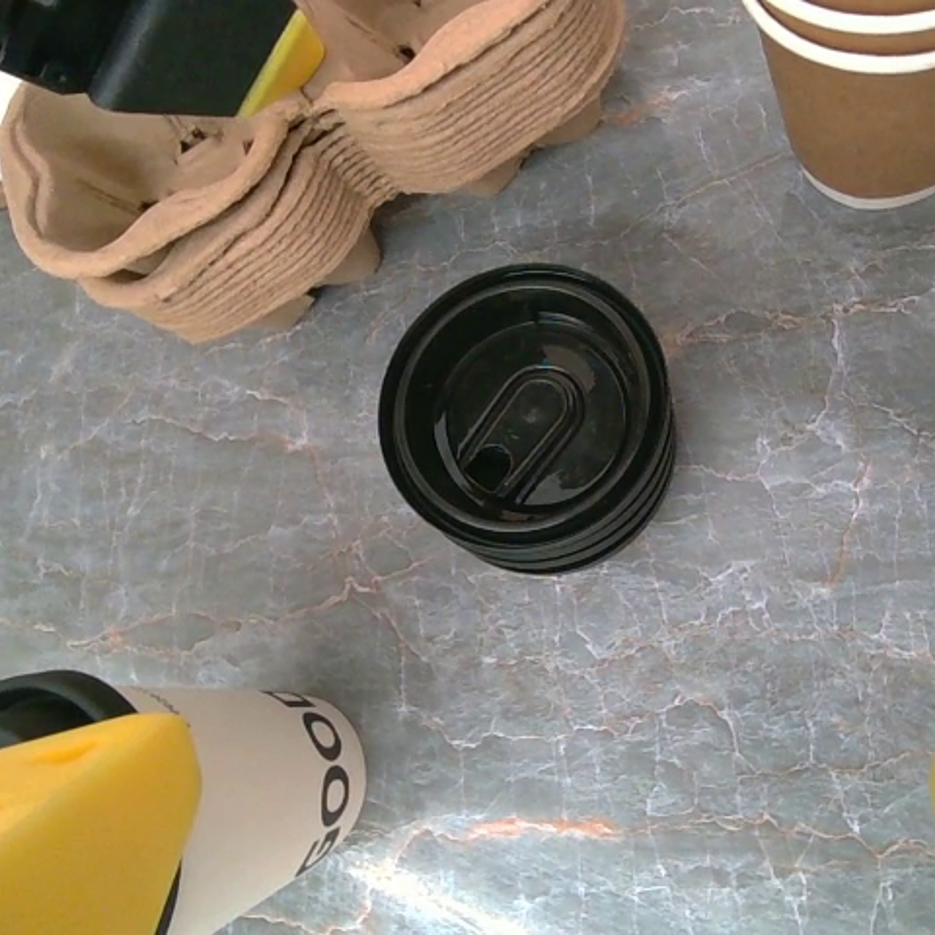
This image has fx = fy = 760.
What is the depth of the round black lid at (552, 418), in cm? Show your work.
True span ≈ 8.9 cm
Opposite edges: (380, 418), (671, 418)
Span in the image = 671 - 380 = 291 px
Depth = focal length * true span / span in the image = 760 * 8.9 / 291 = 23.2 cm
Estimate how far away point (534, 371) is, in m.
0.25
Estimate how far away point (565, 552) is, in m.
0.23
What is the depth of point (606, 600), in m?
0.27
